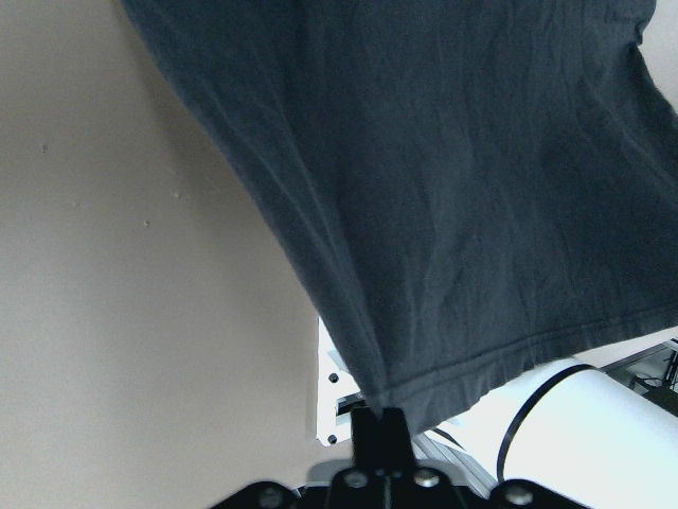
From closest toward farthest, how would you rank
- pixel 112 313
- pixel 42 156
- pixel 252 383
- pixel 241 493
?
pixel 241 493 < pixel 42 156 < pixel 112 313 < pixel 252 383

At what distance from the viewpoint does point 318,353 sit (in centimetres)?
37.7

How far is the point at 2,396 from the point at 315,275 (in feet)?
0.668

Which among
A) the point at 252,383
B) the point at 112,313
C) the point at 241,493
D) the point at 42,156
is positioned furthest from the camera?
the point at 252,383

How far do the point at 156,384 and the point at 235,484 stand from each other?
0.384 feet

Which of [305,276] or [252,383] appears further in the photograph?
[252,383]

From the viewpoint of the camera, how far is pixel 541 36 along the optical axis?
477 mm

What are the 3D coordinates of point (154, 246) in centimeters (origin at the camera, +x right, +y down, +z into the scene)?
(-11.8, -0.7, 31.3)

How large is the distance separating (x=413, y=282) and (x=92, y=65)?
0.275 m

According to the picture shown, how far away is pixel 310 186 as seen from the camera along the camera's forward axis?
1.159 ft

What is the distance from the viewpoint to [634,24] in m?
0.541

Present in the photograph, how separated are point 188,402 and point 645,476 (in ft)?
0.958

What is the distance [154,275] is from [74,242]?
0.050 m

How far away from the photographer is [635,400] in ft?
1.024

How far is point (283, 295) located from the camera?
1.188 ft

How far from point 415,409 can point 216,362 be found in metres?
0.162

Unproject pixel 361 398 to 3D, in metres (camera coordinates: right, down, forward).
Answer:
(0.015, 0.093, 0.325)

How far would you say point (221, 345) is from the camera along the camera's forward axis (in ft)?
1.170

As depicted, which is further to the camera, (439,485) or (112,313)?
(112,313)

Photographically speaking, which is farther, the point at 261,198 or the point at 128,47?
the point at 261,198

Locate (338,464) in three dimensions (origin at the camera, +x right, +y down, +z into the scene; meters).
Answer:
(0.000, 0.057, 0.136)

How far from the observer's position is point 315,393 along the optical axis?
40.3 centimetres

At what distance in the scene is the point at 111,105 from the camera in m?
0.281
